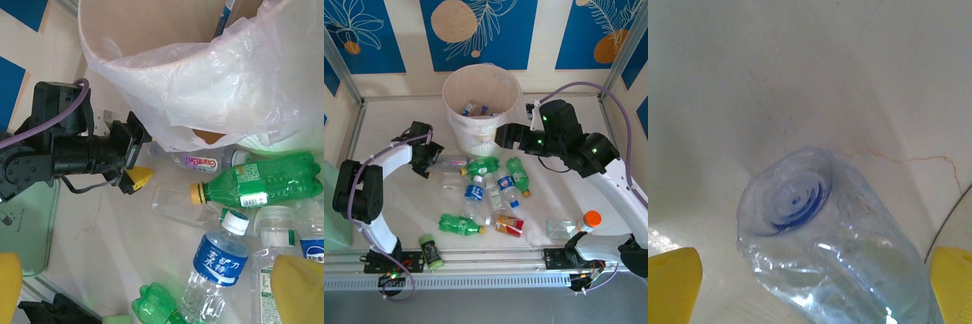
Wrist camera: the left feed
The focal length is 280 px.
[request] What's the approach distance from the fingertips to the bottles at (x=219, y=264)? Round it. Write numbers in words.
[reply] nineteen centimetres
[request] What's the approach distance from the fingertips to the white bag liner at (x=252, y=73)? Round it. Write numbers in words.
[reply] ten centimetres
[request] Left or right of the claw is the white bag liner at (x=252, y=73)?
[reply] right
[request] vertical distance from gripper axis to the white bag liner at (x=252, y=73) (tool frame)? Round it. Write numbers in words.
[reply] up by five centimetres
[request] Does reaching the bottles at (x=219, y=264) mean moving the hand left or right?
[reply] right
